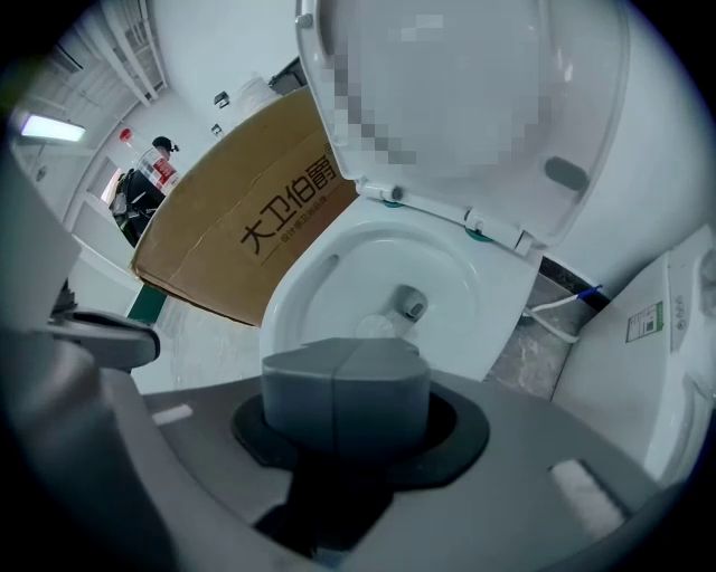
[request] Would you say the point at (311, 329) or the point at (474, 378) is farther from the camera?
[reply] the point at (311, 329)
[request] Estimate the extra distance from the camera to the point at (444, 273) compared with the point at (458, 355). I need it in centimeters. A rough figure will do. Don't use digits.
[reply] thirteen centimetres
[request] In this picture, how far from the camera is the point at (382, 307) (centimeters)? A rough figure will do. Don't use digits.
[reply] forty-two centimetres
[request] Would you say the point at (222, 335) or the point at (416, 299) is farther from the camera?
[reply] the point at (222, 335)
